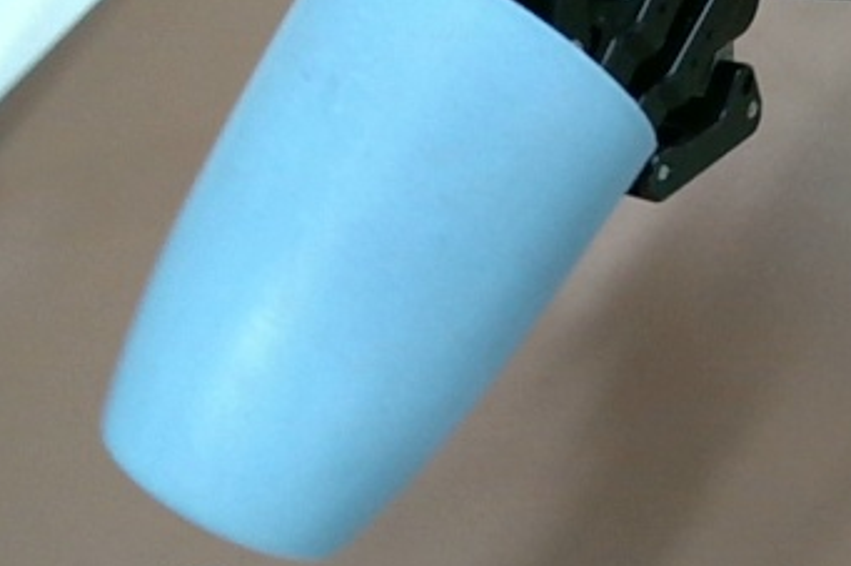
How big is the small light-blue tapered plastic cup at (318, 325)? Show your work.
Actual size ≈ 10.9 cm
Edges: (198, 521), (516, 5)
Apparent size = √((516 − 198)² + (521 − 5)²) = 606 px
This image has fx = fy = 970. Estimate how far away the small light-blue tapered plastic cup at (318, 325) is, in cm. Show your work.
Distance from the camera = focal length × actual size ÷ apparent size = 970 × 10.9 ÷ 606 = 17.4 cm
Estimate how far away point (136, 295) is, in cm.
62.6
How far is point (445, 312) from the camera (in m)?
0.18
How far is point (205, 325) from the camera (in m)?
0.17
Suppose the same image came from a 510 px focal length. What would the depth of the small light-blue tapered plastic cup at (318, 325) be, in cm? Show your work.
Distance from the camera = focal length × actual size ÷ apparent size = 510 × 10.9 ÷ 606 = 9.2 cm
